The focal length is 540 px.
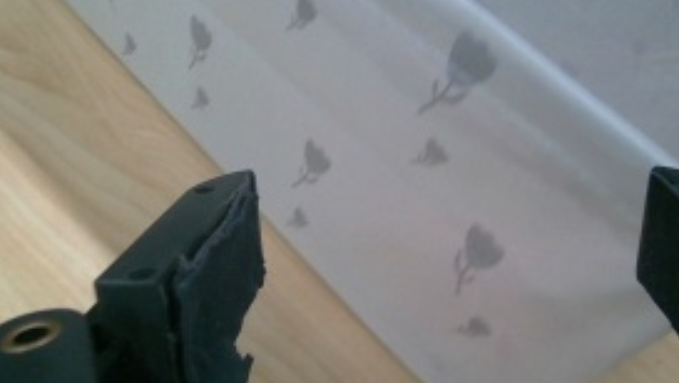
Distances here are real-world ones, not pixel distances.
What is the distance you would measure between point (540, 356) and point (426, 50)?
0.137 m

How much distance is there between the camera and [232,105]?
0.307 metres

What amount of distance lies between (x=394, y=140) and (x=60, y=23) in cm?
30.0

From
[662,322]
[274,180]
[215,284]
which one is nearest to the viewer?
[215,284]

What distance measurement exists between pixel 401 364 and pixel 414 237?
0.318 feet

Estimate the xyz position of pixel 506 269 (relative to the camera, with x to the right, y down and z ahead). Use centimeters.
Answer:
(6.7, 3.2, 21.4)

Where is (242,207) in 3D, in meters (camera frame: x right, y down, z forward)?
(-0.015, 0.003, 0.092)

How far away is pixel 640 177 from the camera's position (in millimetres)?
158

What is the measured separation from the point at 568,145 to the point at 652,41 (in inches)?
11.35

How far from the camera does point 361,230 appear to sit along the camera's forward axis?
270 mm

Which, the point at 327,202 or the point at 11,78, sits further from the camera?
the point at 11,78

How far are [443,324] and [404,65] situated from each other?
0.418 ft

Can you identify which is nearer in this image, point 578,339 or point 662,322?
point 662,322

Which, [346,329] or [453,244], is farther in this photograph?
[346,329]

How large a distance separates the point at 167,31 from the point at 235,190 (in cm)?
25.9

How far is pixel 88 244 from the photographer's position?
308 millimetres

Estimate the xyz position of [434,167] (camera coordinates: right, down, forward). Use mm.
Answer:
(38, -10, 215)

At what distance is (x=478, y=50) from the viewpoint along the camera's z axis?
178mm

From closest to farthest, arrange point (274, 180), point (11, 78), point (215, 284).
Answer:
point (215, 284) < point (274, 180) < point (11, 78)

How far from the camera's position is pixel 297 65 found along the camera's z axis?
0.812ft

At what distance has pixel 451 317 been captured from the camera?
0.252 meters

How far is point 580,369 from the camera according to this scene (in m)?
0.216

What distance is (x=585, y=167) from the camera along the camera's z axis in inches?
6.65
